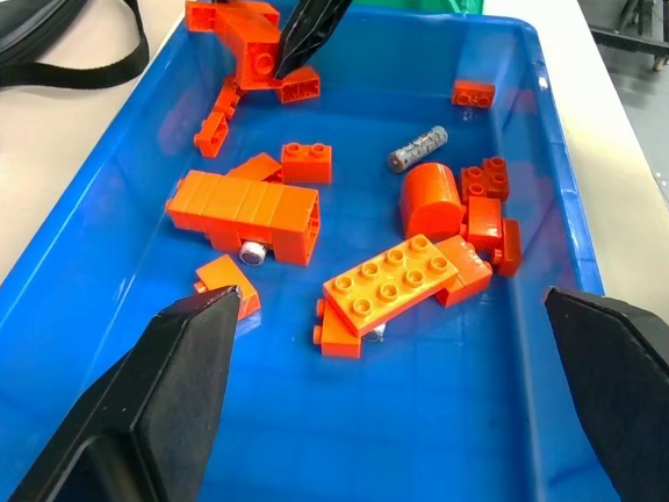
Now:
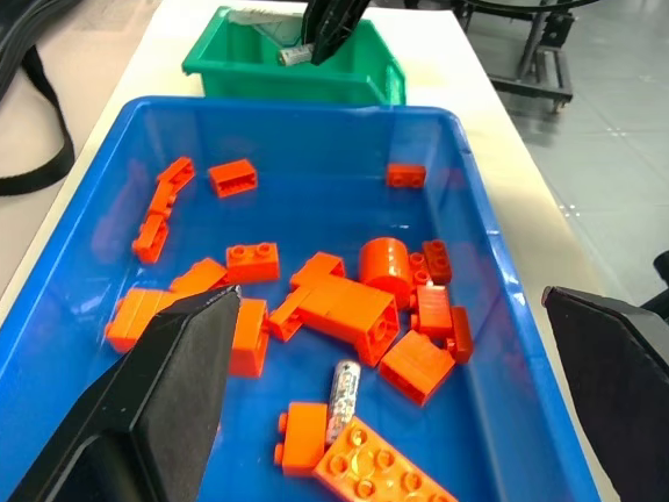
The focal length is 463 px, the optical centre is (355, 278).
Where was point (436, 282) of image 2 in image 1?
[490, 196]
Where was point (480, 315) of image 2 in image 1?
[531, 229]
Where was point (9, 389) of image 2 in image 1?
[74, 236]
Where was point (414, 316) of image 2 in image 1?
[463, 225]
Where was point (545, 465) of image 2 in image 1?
hidden
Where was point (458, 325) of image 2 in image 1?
[508, 237]
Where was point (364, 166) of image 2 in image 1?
[430, 82]
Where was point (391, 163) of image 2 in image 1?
[459, 79]
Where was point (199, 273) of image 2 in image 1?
[254, 167]
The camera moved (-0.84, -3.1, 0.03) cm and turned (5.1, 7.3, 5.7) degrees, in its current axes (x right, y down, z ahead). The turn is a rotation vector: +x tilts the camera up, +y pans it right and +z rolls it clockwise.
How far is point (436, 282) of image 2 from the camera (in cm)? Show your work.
In image 1: (490, 196)
Lens distortion: small
Without the rotation = (490, 196) rotated by (-5.1, -7.3, -5.7) degrees = (420, 230)
Disparity in y = 230 - 282 = -52 px
Pixels from centre = 230 - 278 = -48 px
Depth = (focal length · move down - pixels from centre · move ahead) / disparity = (463 · (-3.1) - (-48) · 0.03) / (-52) = (-1435.3 - (-1.44)) / (-52) = -1433.86 / (-52) = 27.6 cm
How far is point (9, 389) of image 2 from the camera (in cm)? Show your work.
In image 1: (74, 236)
Lens distortion: small
Without the rotation = (74, 236) rotated by (-5.1, -7.3, -5.7) degrees = (-14, 309)
Disparity in y = 309 - 389 = -80 px
Pixels from centre = 309 - 278 = 31 px
Depth = (focal length · move down - pixels from centre · move ahead) / disparity = (463 · (-3.1) - 31 · 0.03) / (-80) = (-1435.3 - 0.93) / (-80) = -1436.23 / (-80) = 18.0 cm
